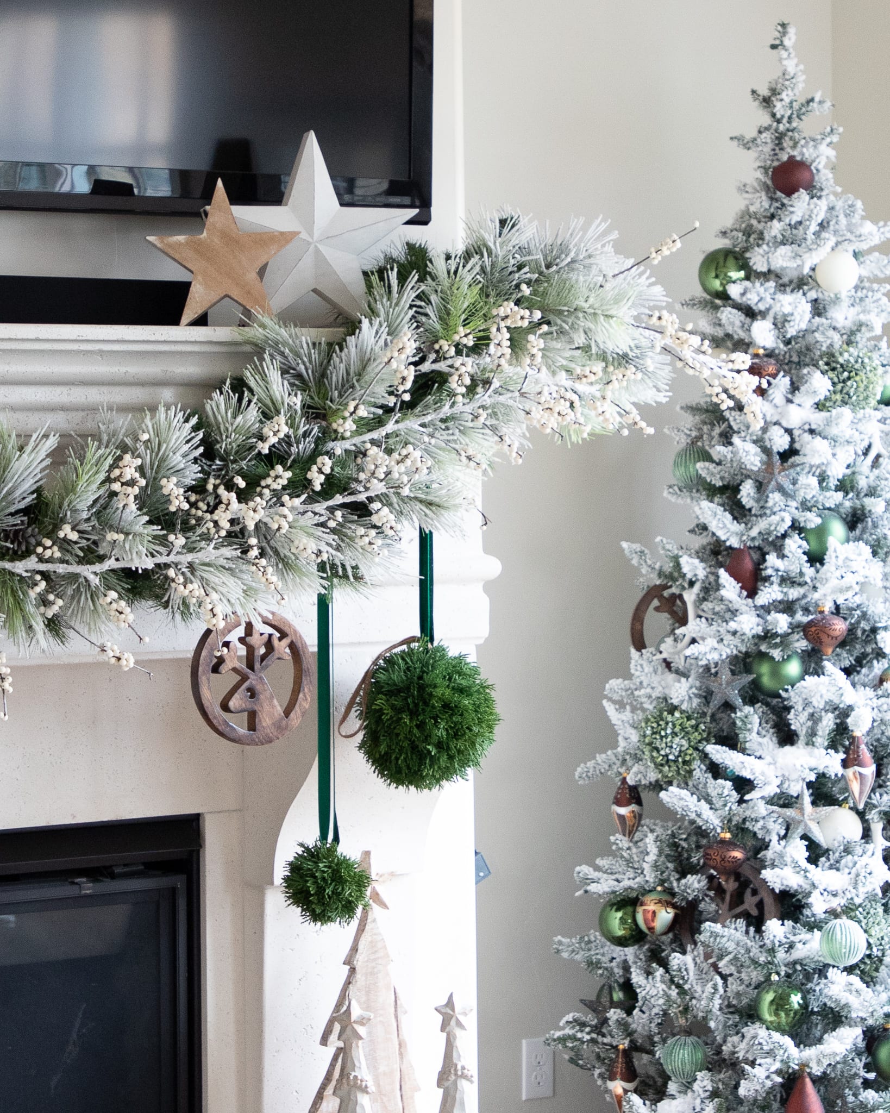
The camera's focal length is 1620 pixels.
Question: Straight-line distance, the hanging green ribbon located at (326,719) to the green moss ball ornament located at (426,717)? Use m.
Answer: 0.23 metres

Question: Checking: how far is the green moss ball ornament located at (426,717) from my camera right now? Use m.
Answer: 2.18 metres

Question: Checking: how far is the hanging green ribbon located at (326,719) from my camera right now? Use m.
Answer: 2.36 metres

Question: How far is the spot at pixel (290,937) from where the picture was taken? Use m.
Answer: 2.55 metres

